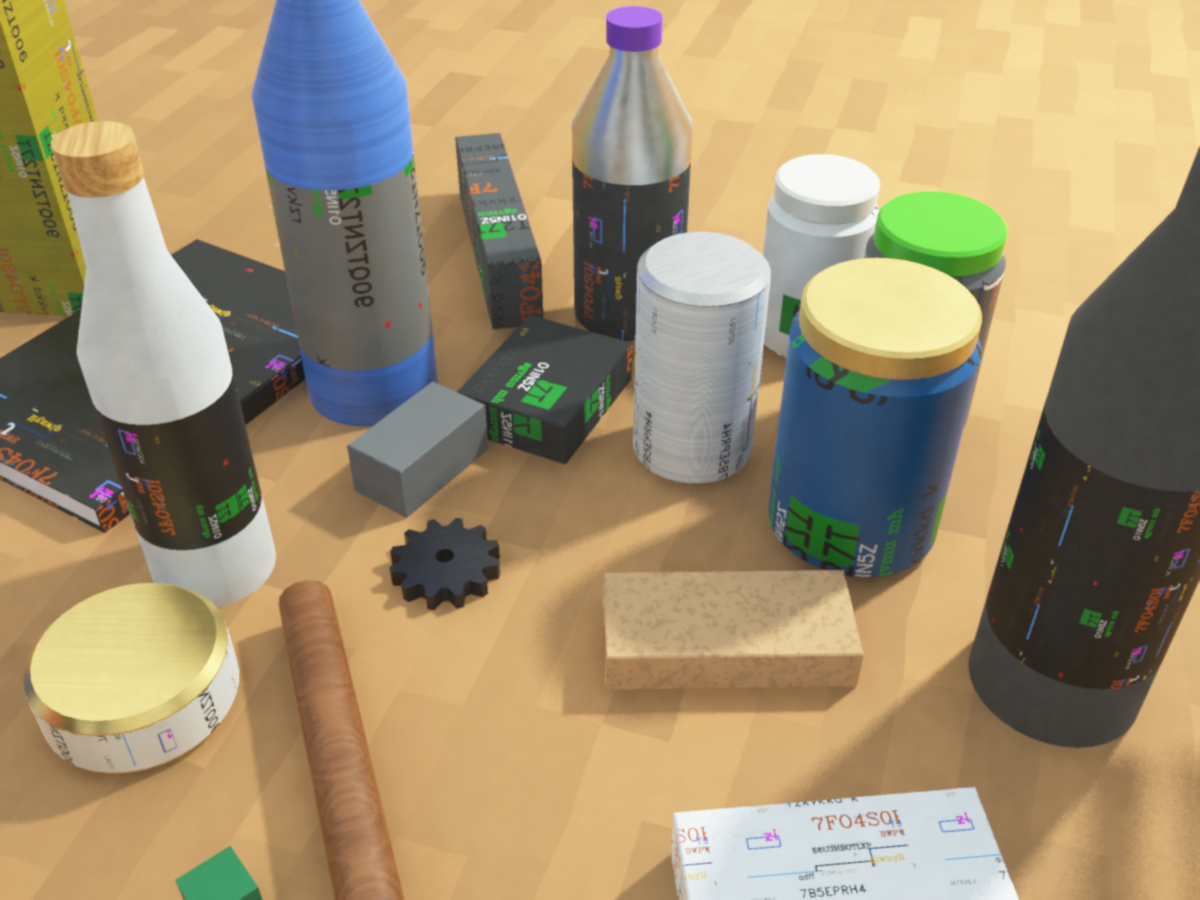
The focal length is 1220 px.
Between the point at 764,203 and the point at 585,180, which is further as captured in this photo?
the point at 764,203

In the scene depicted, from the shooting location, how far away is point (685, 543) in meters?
0.628

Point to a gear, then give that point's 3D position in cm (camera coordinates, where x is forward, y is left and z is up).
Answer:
(445, 563), at (60.3, 7.6, -5.6)

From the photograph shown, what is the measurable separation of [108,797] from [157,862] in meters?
0.042

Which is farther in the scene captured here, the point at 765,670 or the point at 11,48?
the point at 11,48

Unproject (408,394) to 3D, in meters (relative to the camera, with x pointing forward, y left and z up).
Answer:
(0.697, 0.109, 0.032)

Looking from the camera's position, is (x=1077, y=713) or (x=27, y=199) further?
(x=27, y=199)

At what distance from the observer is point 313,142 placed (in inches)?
23.09

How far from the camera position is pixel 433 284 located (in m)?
0.814

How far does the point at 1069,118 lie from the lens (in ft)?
3.304

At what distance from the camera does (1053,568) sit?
0.481m

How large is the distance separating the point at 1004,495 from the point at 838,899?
0.284 m

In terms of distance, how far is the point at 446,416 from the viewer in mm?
655

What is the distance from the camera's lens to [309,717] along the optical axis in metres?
0.516

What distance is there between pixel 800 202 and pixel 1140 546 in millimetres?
298

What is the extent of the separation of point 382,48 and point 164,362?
0.196 m

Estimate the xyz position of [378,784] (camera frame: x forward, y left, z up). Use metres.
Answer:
(0.517, 0.094, -0.141)

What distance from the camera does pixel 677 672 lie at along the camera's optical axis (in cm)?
54.8
